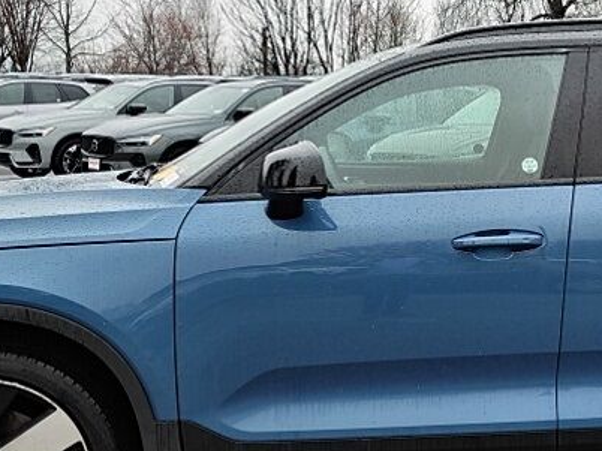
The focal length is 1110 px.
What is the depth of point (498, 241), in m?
2.990
